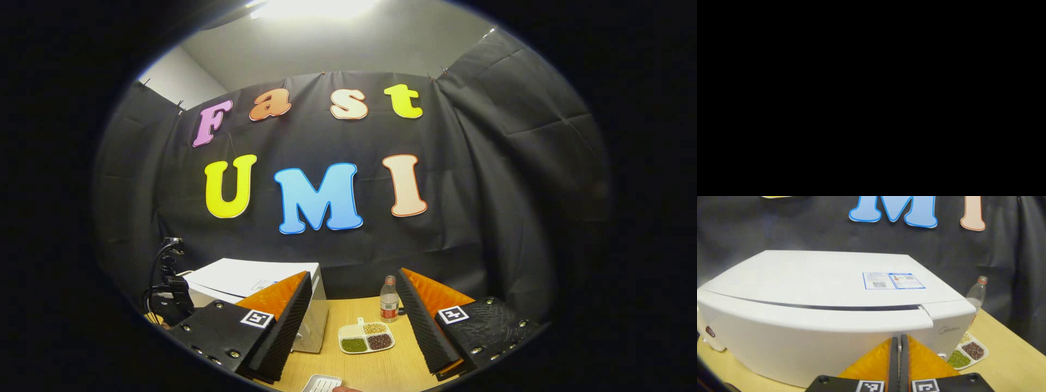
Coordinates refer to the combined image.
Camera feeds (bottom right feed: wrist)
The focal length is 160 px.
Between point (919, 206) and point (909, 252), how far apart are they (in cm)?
21.8

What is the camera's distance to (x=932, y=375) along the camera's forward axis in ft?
0.280

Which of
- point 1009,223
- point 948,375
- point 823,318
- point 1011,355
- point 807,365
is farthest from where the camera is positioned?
point 1009,223

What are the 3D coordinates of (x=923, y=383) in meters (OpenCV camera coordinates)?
(0.026, 0.061, 0.073)

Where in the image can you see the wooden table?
[1012, 367]

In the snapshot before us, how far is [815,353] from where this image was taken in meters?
0.167

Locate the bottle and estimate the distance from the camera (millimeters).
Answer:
[978, 292], 397 millimeters

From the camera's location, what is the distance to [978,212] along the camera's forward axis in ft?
1.671

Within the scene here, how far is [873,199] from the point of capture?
0.462 m

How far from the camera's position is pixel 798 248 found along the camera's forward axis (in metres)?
0.499

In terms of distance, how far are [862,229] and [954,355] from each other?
22.22 inches

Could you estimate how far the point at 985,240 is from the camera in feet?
1.877

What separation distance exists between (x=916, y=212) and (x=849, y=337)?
56.9 cm

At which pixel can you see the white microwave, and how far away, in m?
(819,304), 0.171 m

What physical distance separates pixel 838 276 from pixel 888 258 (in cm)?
15.4

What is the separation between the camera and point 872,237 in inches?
21.10

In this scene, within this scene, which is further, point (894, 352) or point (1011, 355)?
point (1011, 355)

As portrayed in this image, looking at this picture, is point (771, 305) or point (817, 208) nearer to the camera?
point (771, 305)

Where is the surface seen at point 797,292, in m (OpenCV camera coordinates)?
(-0.099, 0.002, 0.189)

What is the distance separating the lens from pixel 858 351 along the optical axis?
0.544ft
